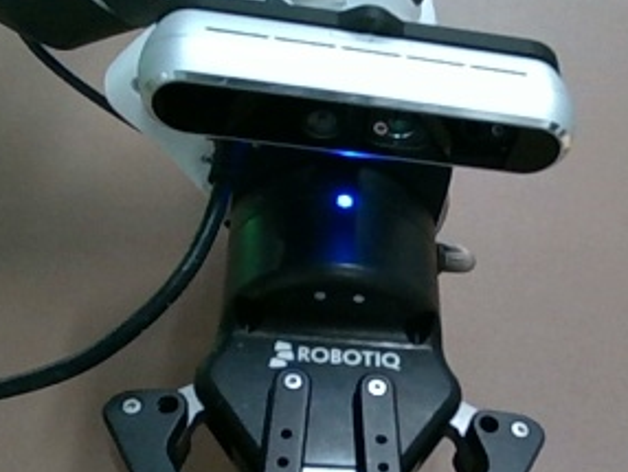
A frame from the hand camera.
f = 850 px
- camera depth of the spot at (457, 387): 22.7 centimeters
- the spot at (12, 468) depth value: 33.9 centimeters
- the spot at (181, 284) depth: 26.4 centimeters
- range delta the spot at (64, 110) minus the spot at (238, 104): 29.6 centimeters
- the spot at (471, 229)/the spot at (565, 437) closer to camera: the spot at (565, 437)
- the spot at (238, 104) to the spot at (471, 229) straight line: 24.8 centimeters
